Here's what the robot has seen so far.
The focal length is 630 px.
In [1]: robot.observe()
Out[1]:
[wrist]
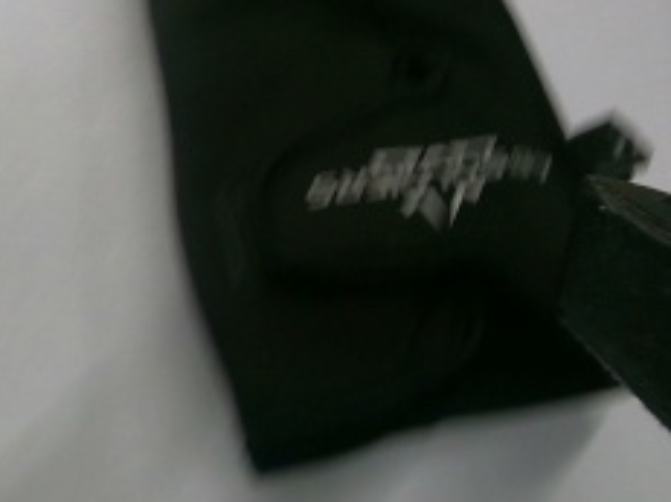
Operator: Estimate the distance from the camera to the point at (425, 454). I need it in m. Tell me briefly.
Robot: 0.155 m or so.
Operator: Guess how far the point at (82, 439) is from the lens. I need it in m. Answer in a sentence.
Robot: I'd say 0.136 m.
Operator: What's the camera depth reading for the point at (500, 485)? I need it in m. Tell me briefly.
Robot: Estimated at 0.156 m.
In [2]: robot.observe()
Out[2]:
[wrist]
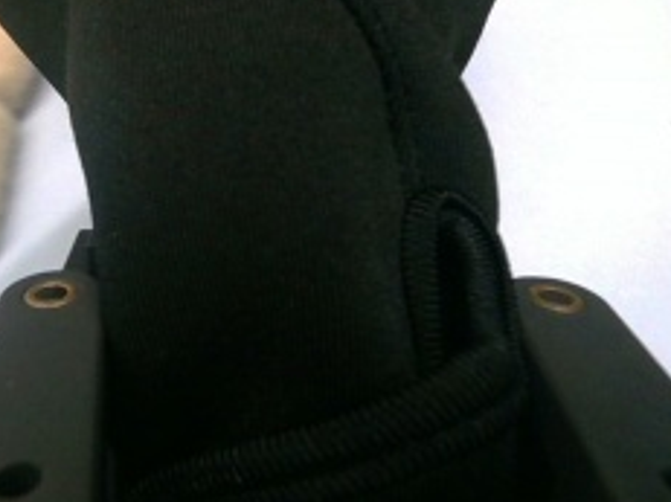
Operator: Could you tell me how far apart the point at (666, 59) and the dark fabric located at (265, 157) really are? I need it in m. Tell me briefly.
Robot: Looks like 0.217 m.
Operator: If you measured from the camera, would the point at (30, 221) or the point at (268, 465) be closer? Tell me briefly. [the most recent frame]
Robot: The point at (268, 465), by the look of it.
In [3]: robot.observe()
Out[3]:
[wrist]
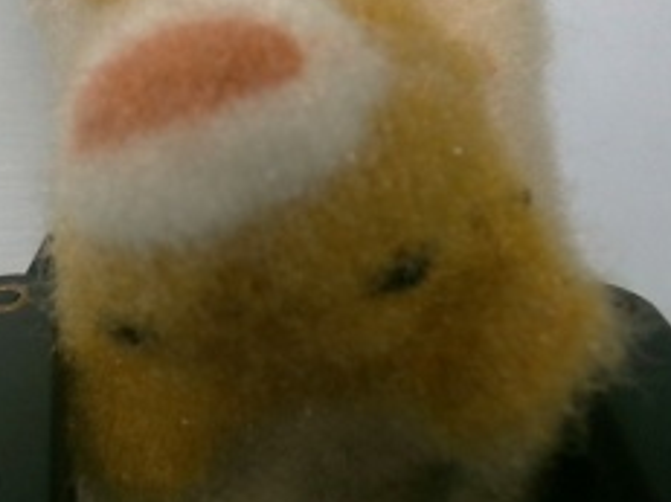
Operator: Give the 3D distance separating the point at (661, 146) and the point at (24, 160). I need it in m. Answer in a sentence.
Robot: I'd say 0.139 m.
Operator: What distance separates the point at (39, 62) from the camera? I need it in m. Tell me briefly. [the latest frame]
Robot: Estimated at 0.130 m.
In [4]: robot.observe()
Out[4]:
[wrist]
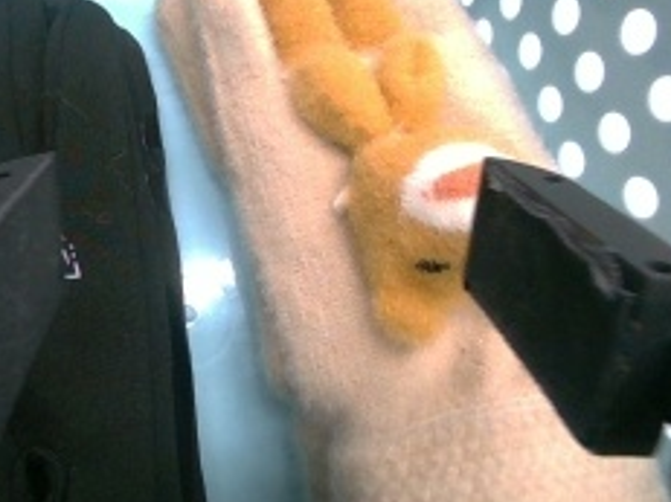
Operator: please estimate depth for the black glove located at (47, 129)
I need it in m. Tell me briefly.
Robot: 0.142 m from the camera.
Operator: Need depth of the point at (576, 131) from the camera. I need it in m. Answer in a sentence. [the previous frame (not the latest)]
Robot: That's 0.147 m.
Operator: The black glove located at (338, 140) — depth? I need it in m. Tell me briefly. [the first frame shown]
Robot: Roughly 0.121 m from the viewpoint.
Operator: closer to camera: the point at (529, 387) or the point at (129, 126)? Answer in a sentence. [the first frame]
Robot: The point at (529, 387) sits closer.
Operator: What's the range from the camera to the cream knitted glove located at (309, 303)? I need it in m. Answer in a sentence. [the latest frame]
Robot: That's 0.139 m.
